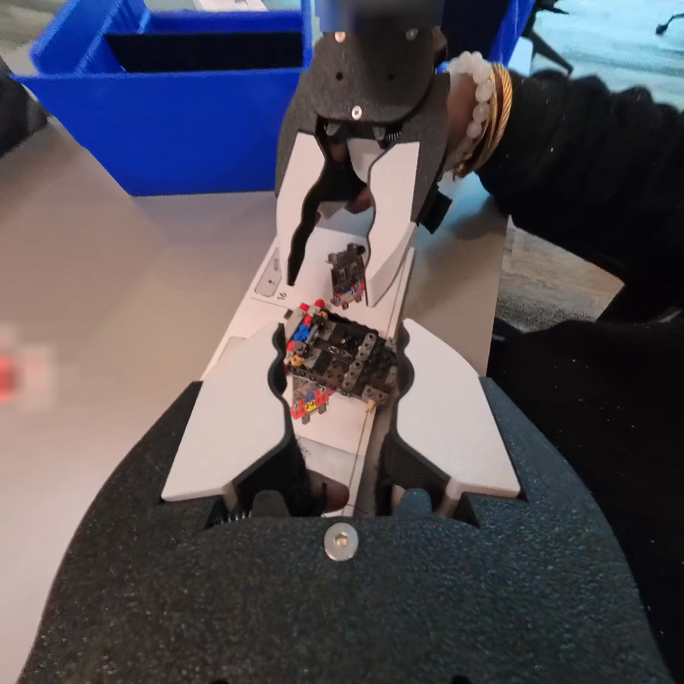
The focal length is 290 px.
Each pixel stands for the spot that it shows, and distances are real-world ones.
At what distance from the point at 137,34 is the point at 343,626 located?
0.469 m

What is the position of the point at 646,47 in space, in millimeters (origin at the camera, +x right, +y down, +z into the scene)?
(2144, -2074, 2023)

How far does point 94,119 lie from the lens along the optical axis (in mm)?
229

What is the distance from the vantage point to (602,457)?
0.177 m

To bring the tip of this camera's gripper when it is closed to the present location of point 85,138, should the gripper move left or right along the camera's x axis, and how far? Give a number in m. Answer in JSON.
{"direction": "left", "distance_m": 0.217}

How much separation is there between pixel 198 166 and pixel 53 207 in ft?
0.517

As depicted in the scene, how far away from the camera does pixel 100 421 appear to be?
195mm

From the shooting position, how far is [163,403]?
20.1 cm

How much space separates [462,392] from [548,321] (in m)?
1.199

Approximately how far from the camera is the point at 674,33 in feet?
7.014

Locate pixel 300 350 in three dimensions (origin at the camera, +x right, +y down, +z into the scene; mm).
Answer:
(-29, 6, 199)

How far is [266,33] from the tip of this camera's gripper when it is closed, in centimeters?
34.8

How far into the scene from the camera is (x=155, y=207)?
29.1 cm

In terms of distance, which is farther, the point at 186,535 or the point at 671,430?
the point at 671,430

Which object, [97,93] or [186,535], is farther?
[97,93]

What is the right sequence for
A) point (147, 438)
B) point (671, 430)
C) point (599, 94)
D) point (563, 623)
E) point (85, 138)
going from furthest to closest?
1. point (85, 138)
2. point (599, 94)
3. point (671, 430)
4. point (147, 438)
5. point (563, 623)

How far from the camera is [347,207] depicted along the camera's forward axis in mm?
223

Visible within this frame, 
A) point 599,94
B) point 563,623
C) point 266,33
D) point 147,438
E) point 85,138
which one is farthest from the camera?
point 266,33

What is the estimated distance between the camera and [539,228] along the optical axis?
0.281 metres

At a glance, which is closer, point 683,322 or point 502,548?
point 502,548

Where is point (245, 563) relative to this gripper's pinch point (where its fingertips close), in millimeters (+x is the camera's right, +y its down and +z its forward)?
(-16, 45, -97)

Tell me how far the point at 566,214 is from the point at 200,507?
1.094ft

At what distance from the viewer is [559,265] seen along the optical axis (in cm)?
116.3

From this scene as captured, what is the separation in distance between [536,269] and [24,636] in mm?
1450

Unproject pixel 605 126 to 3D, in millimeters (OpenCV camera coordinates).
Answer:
(198, -161, 215)

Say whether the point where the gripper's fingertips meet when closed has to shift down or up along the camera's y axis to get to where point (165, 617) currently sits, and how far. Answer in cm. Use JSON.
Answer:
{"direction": "down", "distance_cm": 4.9}
